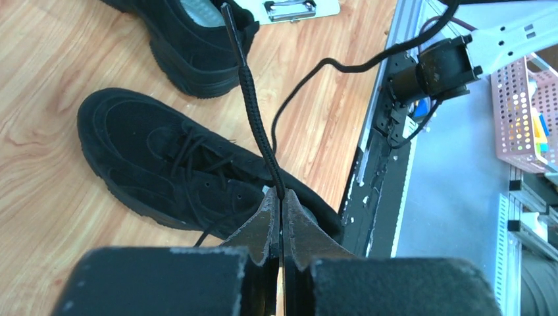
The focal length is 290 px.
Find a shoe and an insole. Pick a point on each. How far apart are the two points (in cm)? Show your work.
Shoe: pixel (187, 179), depth ≈ 25.0 cm
Insole: pixel (210, 18), depth ≈ 31.6 cm
Difference in the image plane ≈ 17.6 cm
Depth difference = 31.6 − 25.0 = 6.6 cm
Straight-line distance = √(difference in the image plane² + depth difference²) = √(17.6² + 6.6²) = 18.8 cm
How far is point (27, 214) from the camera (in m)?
0.249
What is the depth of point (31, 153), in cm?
25.7
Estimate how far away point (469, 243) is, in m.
0.599
